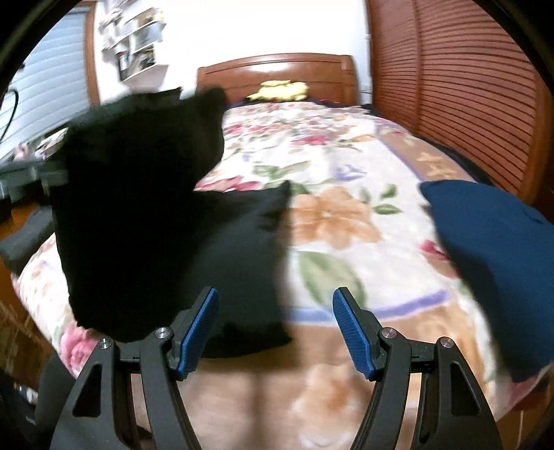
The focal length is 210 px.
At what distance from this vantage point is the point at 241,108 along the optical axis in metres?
1.445

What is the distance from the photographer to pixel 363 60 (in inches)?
56.31

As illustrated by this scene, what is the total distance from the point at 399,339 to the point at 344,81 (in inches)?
83.18

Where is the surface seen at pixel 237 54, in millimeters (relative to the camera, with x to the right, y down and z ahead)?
(-357, -1671, 1509)

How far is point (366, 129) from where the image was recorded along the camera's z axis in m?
0.667

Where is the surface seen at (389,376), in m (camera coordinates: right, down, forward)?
(0.035, 0.045, 0.047)

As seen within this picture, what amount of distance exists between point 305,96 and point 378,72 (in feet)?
2.065

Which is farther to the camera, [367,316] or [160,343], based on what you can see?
[367,316]

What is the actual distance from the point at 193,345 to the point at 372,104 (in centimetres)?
185.1

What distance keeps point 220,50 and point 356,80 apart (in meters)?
1.344

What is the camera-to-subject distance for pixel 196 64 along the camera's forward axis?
156.9 cm

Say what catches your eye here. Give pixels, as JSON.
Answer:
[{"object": "blanket", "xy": [345, 215]}]

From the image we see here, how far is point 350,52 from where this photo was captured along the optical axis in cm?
140.2

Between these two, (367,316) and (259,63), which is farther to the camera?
(259,63)

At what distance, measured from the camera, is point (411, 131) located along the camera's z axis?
0.794 metres

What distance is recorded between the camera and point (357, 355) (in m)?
0.071

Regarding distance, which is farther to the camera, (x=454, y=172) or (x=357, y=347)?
(x=454, y=172)

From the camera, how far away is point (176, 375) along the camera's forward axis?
0.055m
